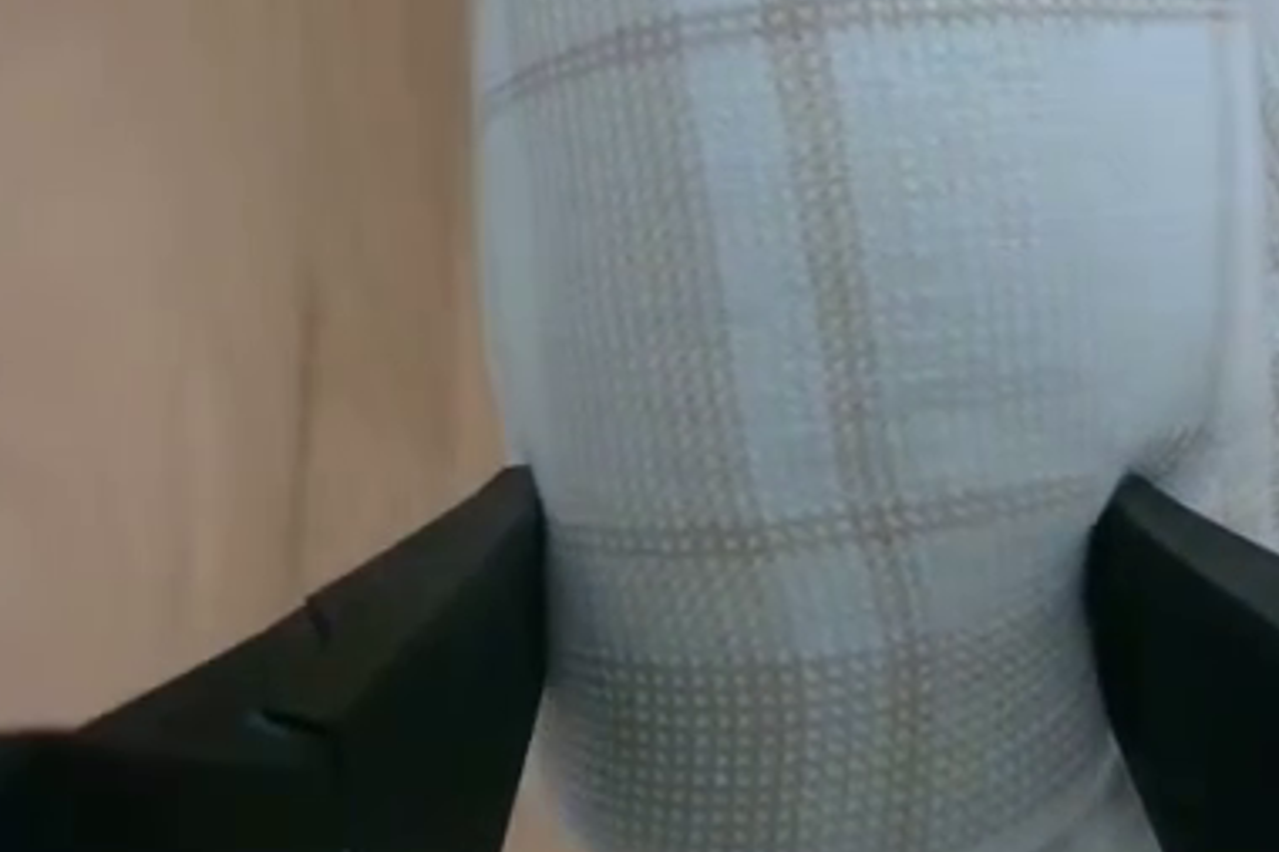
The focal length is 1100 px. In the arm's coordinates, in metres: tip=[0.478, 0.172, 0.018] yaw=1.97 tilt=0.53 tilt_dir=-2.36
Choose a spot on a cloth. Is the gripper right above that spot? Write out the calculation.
Cloth: at (1135, 85)
Going straight down, the gripper lands at: (832, 514)
Gap right in the picture ≈ 0.028 m
Gap up in the picture ≈ 0.039 m
Picture right, in the arm's axes = (cos(yaw), sin(yaw)) = (cos(1.97), sin(1.97)) = (-0.389, 0.921)
Picture up, in the arm's axes = (-sin(yaw), cos(yaw)) = (-0.921, -0.389)
Move = gap right · picture right + gap up · picture up = 0.028 · (-0.389, 0.921) + 0.039 · (-0.921, -0.389) = (-0.047, 0.011) m
New position = tip + move = (0.478, 0.172) + (-0.047, 0.011) = (0.431, 0.183) m
Length of the move = √((-0.047)² + 0.011²) = 0.048 m
Lined up (within 0.02 m)? 0.048 ≥ 0.02, so no
